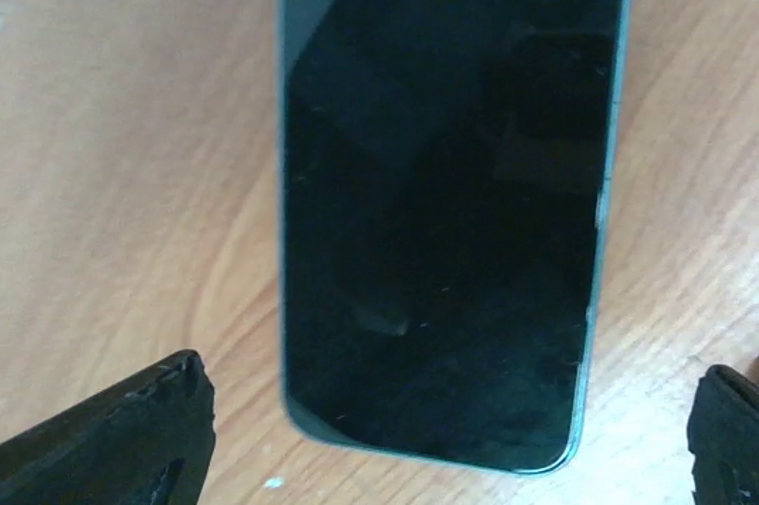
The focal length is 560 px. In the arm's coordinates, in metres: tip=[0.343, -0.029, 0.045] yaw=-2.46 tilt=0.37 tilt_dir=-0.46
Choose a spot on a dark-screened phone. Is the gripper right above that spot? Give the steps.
Dark-screened phone: at (447, 168)
Where the gripper would land: (475, 325)
Offset right in the image ≈ -0.005 m
Offset up in the image ≈ 0.035 m
Image right, in the arm's axes = (cos(yaw), sin(yaw)) = (cos(-2.46), sin(-2.46)) = (-0.777, -0.630)
Image up, in the arm's axes = (-sin(yaw), cos(yaw)) = (0.630, -0.777)
Move = offset right * image right + offset up * image up = -0.005 * (-0.777, -0.630) + 0.035 * (0.630, -0.777) = (0.026, -0.024) m
Goal = tip + move = (0.343, -0.029) + (0.026, -0.024) = (0.369, -0.053) m
Distance to move = sqrt(0.026^2 + (-0.024)^2) = 0.035 m
Lined up (within 0.02 m)? 0.035 >= 0.02, so no
